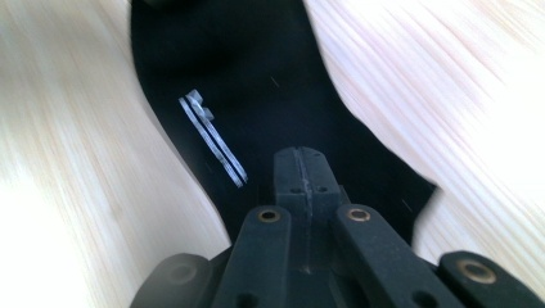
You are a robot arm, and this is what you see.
proximity winner point (499, 81) vs point (107, 149) = point (107, 149)
range to the sock located at (257, 77) = 5.7 inches
range to point (77, 85) = 6.1 inches
point (432, 218) distance from lens = 5.3 inches
point (352, 135) camera distance = 5.7 inches
depth of point (526, 256) = 5.1 inches
point (496, 236) camera distance = 5.2 inches
